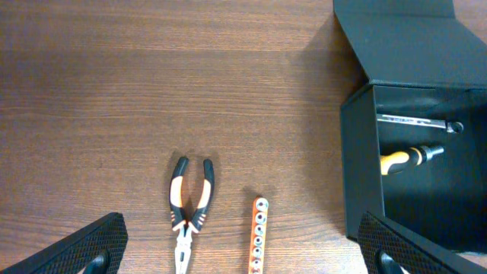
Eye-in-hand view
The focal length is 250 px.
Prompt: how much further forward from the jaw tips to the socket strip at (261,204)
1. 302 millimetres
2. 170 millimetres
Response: 2

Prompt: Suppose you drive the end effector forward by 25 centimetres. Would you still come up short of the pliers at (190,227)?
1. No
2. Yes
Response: 1

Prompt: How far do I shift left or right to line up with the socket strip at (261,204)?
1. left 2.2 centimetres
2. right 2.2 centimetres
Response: 2

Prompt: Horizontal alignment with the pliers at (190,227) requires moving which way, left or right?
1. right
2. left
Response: 2

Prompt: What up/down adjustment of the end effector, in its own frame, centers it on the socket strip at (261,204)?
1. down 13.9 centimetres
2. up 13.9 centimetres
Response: 1

